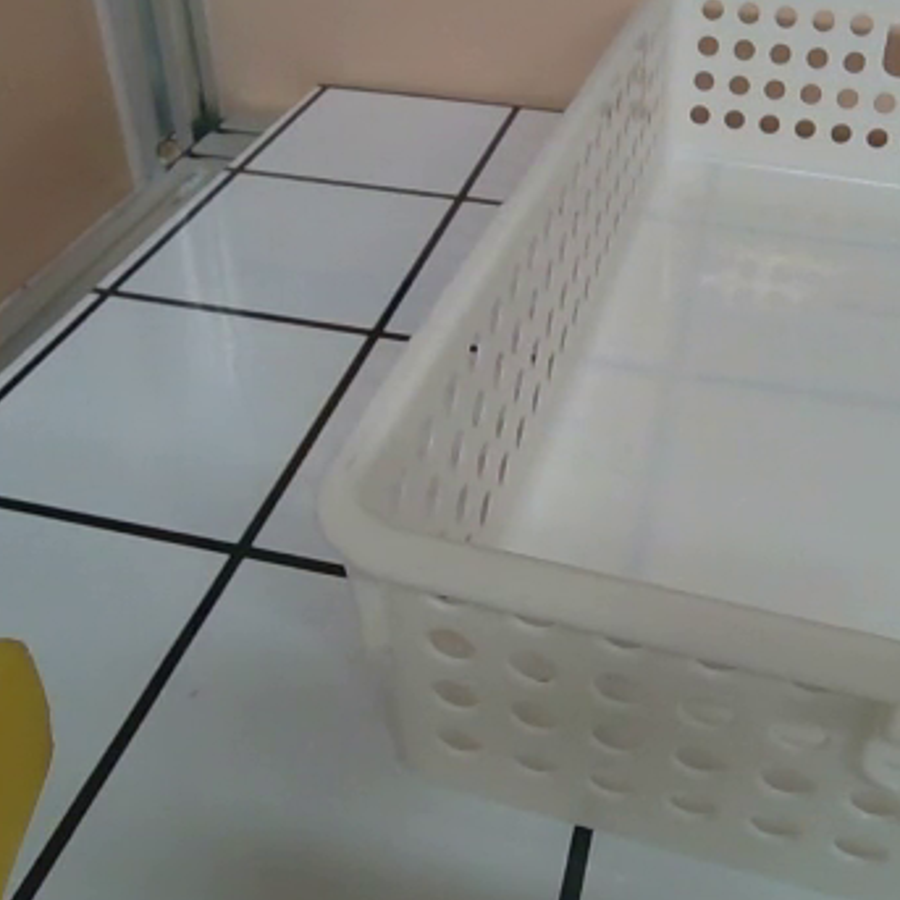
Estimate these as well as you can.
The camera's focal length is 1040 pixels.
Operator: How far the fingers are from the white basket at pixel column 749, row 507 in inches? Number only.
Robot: 7.6
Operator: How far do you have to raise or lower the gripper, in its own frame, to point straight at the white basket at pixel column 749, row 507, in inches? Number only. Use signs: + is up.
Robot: -3.8
